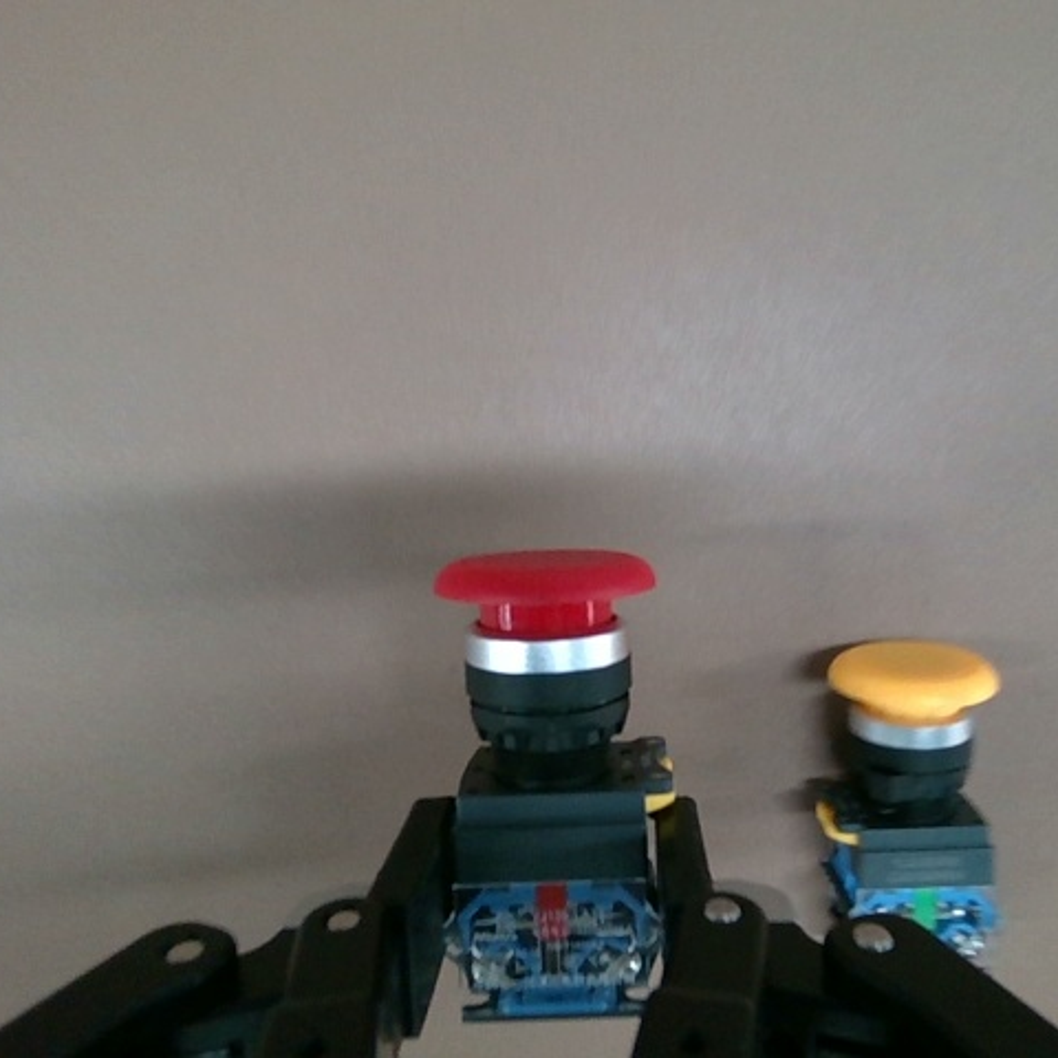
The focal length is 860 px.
Q: Who is nearer to the camera, the yellow-capped button seen at (904, 682) or the red-capped button seen at (532, 594)?
A: red-capped button
Q: Estimate the physical length of the yellow-capped button seen at (904, 682) from the picture. In inches, please. Leave out the unit.
A: 1.5
